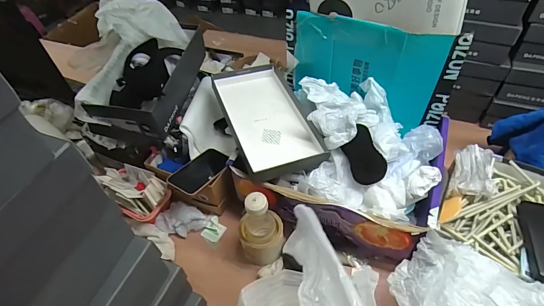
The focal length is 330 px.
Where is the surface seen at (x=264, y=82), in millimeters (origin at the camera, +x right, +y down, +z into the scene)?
(-18, -174, 812)

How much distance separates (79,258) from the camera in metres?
0.339

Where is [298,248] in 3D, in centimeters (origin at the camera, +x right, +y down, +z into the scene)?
(4.1, 14.8, 50.7)

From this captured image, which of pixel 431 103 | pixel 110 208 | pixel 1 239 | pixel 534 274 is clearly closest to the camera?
pixel 1 239

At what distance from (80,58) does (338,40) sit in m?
0.632

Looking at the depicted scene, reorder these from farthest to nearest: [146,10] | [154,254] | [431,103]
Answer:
[146,10], [431,103], [154,254]

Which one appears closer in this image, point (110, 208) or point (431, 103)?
point (110, 208)

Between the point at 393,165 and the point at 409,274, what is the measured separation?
20.8 cm

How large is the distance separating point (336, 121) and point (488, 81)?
0.456 m

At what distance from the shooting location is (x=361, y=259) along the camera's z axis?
0.675 metres

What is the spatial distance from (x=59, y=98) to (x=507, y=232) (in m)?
1.295

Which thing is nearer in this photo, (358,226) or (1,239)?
(1,239)

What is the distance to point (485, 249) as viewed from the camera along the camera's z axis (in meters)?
0.624

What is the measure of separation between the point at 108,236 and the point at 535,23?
905mm

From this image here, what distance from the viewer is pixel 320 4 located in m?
0.658

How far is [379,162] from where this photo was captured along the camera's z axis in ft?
2.035

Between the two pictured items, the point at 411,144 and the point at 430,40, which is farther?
the point at 411,144

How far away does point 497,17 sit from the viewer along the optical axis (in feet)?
2.293

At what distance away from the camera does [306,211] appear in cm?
50.5

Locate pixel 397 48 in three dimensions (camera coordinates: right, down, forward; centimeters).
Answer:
(24.0, -20.0, 62.5)

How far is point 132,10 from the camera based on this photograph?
2.468 ft

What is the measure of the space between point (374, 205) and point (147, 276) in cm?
39.8

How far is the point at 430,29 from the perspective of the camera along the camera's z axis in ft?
1.906
